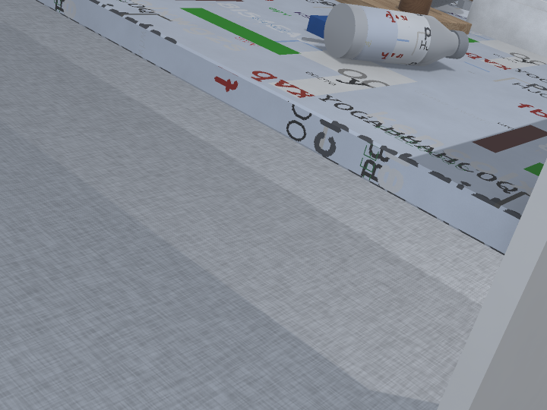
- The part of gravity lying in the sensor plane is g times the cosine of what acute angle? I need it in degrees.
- Around 26 deg.
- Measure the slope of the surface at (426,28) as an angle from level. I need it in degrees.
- Around 47 deg.
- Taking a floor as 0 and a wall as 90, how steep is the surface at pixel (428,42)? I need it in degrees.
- Around 78 deg.
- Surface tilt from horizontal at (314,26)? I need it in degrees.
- Around 90 deg.
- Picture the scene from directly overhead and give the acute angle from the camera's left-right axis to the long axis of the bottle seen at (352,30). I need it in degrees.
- Around 28 deg.
